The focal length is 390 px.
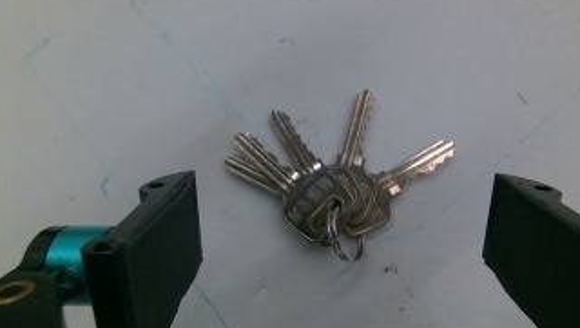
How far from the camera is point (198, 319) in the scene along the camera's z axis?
0.147m

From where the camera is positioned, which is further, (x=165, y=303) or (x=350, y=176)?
(x=350, y=176)

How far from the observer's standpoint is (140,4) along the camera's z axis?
6.72 inches

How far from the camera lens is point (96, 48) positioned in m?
0.169

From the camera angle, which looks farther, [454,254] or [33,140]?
[33,140]

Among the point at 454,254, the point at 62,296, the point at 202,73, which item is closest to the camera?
the point at 62,296

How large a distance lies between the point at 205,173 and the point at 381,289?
0.264 ft

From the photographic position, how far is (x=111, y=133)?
0.532 feet

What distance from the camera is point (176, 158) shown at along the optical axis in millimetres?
158

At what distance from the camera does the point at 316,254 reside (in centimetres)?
14.7

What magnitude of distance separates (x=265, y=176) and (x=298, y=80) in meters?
0.041

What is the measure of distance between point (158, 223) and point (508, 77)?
0.141 metres

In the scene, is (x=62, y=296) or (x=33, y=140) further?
(x=33, y=140)

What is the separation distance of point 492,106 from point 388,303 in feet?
0.281

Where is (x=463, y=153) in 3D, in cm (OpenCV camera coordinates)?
(6.7, -0.4, 14.9)

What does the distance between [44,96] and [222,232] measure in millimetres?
95

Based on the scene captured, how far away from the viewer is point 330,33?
0.530 ft

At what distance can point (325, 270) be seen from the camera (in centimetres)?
14.6

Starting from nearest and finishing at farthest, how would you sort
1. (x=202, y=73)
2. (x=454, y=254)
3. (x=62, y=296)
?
1. (x=62, y=296)
2. (x=454, y=254)
3. (x=202, y=73)

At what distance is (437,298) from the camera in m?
0.141

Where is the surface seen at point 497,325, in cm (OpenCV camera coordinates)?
(7.5, 5.8, 13.7)

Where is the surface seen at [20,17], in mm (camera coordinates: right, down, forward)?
(-116, -63, 174)

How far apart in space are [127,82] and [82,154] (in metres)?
0.035
